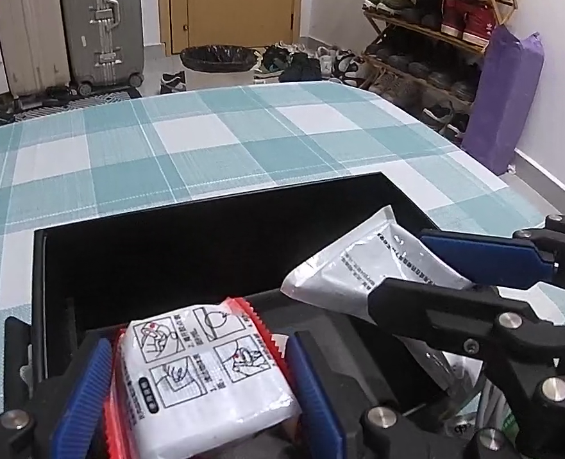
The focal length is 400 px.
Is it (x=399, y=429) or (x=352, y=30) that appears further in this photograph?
(x=352, y=30)

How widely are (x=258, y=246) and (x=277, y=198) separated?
0.093 ft

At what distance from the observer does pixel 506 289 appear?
10.72 inches

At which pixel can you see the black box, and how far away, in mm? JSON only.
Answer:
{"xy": [202, 225], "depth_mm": 176}

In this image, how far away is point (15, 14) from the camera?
1.185m

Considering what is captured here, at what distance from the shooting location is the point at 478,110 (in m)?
1.245

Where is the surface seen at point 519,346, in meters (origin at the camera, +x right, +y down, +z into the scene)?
(0.063, 0.028, 0.085)

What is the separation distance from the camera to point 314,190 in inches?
7.54

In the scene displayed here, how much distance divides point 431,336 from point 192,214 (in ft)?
0.365

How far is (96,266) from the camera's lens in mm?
162

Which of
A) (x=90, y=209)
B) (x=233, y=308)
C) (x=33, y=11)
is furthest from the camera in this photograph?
(x=33, y=11)

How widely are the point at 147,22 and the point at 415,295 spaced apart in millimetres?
2320

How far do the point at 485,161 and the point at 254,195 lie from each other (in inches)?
53.89

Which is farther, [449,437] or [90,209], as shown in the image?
[90,209]

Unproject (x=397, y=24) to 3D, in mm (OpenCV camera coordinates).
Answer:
(524, -849, 1453)

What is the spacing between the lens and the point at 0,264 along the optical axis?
0.214 metres

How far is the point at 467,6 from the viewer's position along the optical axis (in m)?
1.160

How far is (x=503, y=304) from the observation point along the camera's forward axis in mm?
101
